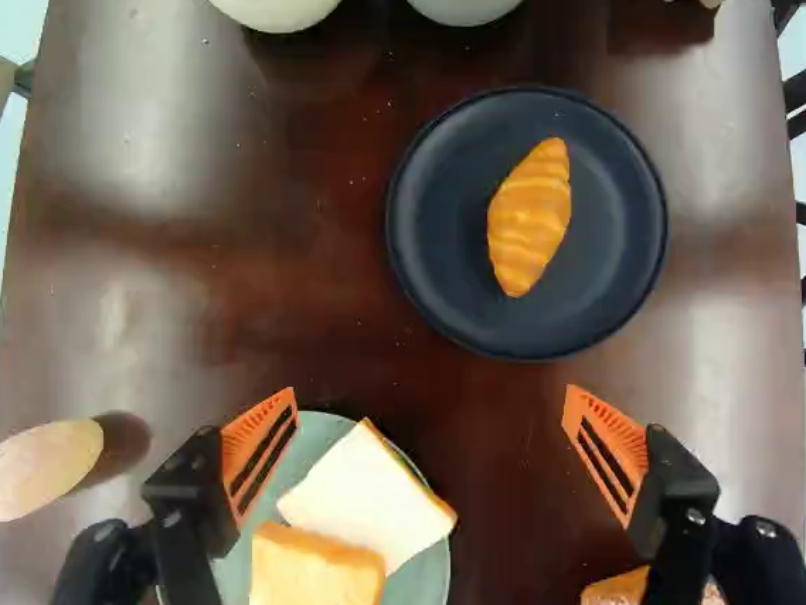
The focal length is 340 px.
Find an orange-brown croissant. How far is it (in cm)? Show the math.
Location: (527, 220)
Edge pixels: (497, 279), (564, 144)
Size in the image = sqrt((564 - 497)**2 + (279 - 144)**2) = 151 px
Actual size ~ 13.1 cm
Distance = focal length * actual size / size in the image = 340 * 13.1 / 151 = 29.5 cm
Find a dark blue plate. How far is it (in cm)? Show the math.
Location: (597, 281)
Edge pixels: (387, 223), (666, 223)
Size in the image = 666 - 387 = 279 px
Actual size ~ 25.6 cm
Distance = focal length * actual size / size in the image = 340 * 25.6 / 279 = 31.2 cm
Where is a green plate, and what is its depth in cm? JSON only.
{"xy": [414, 592], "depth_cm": 29.3}
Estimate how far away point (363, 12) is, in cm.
34.1
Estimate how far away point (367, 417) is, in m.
0.314
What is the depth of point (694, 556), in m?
0.092
